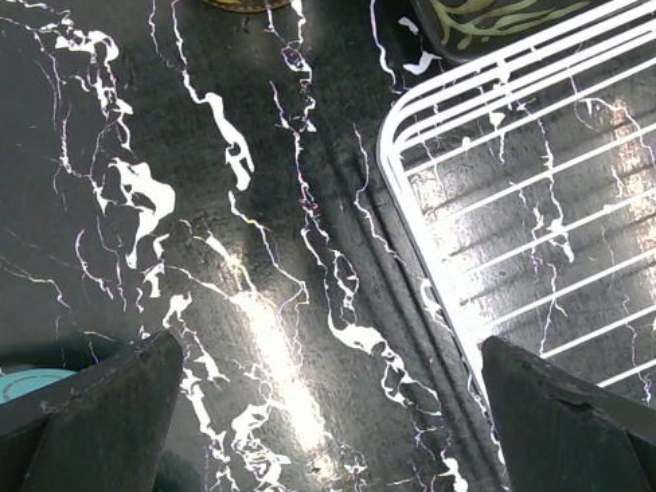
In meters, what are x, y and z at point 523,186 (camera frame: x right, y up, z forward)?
(0.108, 0.033, 0.289)

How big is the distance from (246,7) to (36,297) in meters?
0.19

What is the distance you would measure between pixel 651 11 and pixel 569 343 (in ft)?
0.60

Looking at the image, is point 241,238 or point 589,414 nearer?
point 589,414

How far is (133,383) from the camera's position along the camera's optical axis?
110mm

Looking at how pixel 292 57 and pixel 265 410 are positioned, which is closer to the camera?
pixel 292 57

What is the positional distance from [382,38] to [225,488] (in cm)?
26.9

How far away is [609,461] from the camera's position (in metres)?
0.08

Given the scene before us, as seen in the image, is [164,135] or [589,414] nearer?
[589,414]

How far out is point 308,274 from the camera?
29.2 cm

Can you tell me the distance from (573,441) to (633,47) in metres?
0.27

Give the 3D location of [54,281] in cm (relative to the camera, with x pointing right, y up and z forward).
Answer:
(-15.0, -2.0, 28.8)

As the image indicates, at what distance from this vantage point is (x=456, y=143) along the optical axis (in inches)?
11.25

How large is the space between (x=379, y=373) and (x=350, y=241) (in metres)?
0.08

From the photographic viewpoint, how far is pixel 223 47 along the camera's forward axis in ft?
0.91

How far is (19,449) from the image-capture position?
0.229ft

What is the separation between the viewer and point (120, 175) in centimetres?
28.3

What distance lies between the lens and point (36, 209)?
0.931ft

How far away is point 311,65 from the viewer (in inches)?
11.01

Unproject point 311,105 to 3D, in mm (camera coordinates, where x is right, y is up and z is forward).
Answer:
(-9, 74, 282)

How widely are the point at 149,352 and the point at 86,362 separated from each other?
0.660 ft
